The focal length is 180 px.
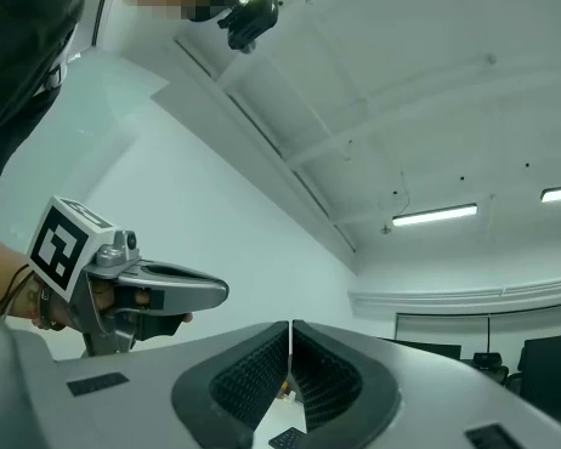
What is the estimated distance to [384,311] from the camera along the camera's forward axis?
10.478 feet

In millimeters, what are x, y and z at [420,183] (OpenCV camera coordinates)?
(2134, -646, 2336)

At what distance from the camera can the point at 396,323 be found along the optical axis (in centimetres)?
297.8

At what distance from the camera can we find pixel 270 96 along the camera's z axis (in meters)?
2.238

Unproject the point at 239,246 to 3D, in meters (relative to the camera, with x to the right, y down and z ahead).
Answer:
(-0.440, 0.241, 1.946)

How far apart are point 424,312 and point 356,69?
399.4cm

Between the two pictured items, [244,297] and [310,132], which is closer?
[244,297]

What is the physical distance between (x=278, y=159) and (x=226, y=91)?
1233mm

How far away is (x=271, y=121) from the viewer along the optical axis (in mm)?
2573

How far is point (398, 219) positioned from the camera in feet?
7.675

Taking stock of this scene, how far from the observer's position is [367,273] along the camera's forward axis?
11.806 ft

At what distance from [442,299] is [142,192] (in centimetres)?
431.3

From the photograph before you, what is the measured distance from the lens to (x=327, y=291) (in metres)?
2.834

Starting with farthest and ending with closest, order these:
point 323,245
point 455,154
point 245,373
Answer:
point 323,245 > point 455,154 > point 245,373

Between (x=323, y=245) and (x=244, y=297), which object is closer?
(x=244, y=297)

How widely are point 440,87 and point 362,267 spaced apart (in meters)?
3.476

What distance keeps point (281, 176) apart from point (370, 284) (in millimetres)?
2776

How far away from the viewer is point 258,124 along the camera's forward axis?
255.3 centimetres

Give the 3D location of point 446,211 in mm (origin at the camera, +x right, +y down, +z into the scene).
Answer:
(2156, -188, 1867)

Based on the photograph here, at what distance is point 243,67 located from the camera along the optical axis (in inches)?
72.64

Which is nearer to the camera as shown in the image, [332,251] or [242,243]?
[242,243]

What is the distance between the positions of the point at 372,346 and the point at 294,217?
2.730m

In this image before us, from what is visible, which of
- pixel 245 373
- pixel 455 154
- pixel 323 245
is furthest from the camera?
pixel 323 245
